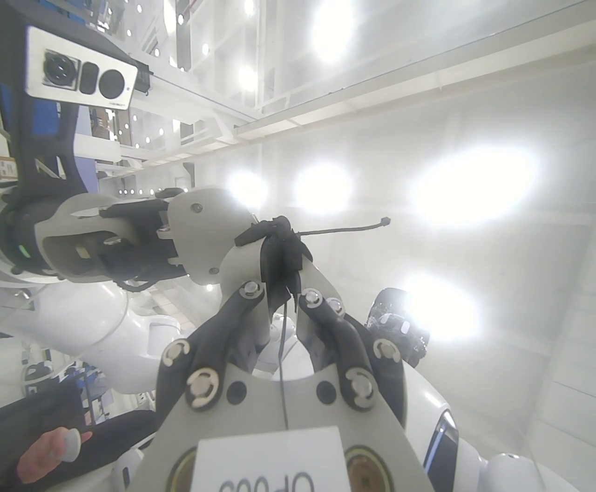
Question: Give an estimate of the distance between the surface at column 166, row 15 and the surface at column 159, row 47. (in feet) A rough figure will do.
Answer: 2 ft.

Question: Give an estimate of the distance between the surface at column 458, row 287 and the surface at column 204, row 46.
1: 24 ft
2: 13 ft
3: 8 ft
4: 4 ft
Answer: 1: 24 ft

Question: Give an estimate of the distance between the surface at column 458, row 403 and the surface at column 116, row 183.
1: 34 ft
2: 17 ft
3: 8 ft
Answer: 1: 34 ft

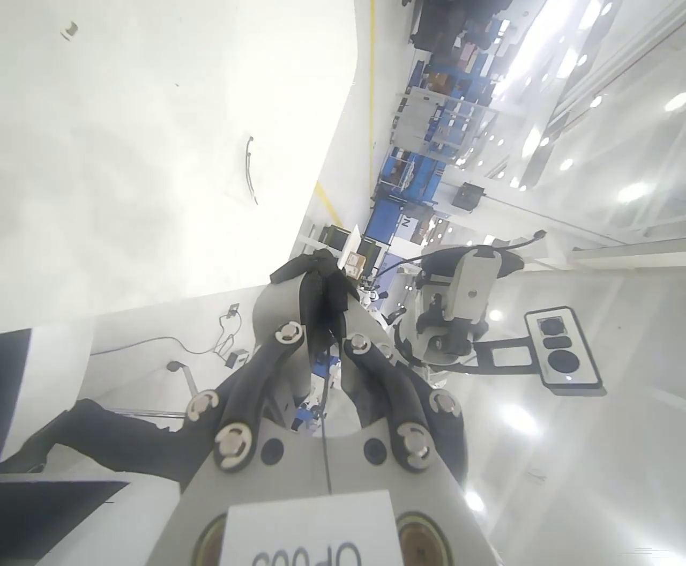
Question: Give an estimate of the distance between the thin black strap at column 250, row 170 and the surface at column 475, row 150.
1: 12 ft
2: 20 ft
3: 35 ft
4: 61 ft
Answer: 2: 20 ft

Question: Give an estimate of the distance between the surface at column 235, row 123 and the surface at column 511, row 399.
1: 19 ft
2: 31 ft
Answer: 1: 19 ft

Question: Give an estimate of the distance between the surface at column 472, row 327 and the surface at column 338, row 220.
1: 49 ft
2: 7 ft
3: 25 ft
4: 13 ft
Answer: 4: 13 ft

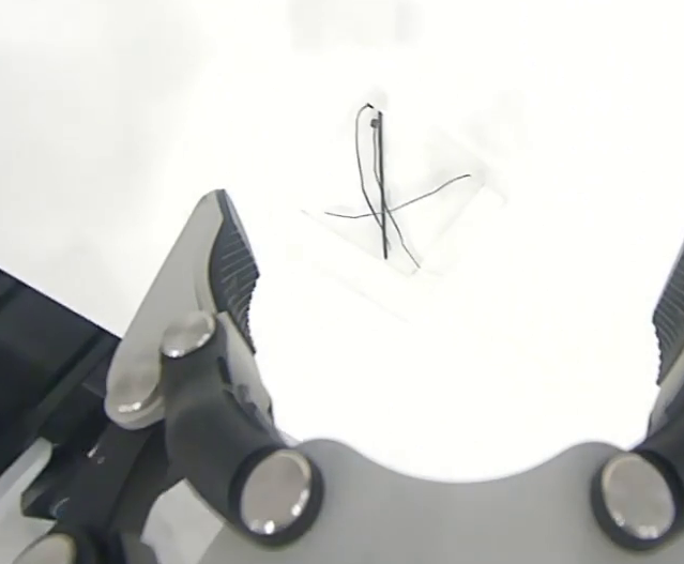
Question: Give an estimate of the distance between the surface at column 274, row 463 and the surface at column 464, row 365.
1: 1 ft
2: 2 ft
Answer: 1: 1 ft

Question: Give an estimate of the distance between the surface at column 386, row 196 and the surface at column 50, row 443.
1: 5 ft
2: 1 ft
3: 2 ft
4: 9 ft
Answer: 3: 2 ft

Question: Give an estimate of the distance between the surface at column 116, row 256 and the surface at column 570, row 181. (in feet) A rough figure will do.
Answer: 1 ft.

